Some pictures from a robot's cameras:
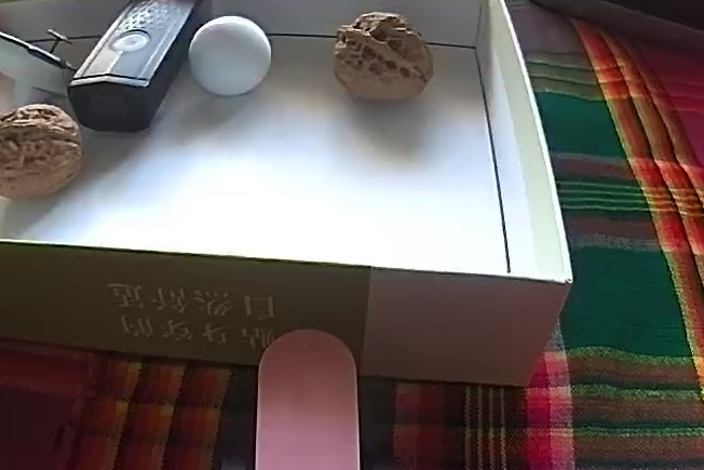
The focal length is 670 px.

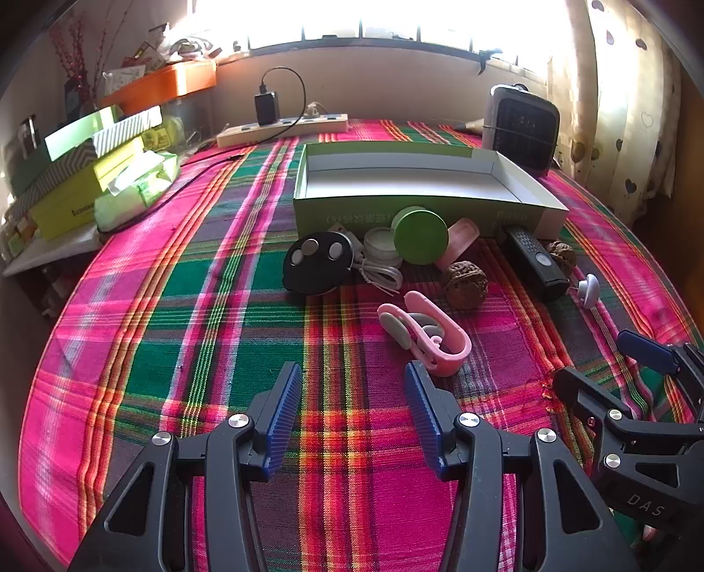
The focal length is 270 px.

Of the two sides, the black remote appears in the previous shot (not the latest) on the left.
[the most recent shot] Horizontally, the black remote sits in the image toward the right.
